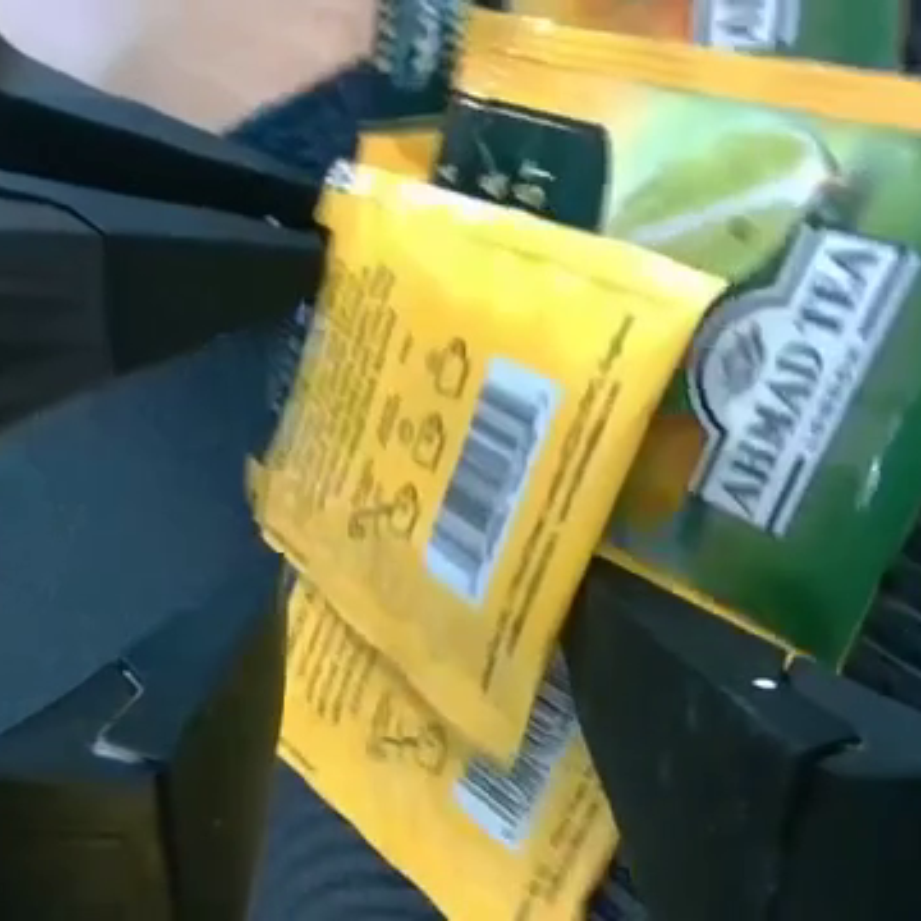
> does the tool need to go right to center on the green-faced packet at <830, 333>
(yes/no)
Yes
